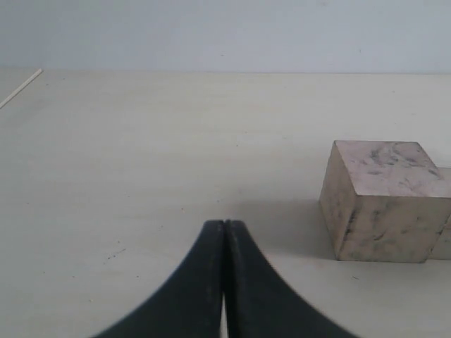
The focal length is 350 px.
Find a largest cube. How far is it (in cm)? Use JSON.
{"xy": [384, 201], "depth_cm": 26.3}
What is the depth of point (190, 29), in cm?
62.2
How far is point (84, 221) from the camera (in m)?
0.36
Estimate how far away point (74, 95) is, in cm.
59.1
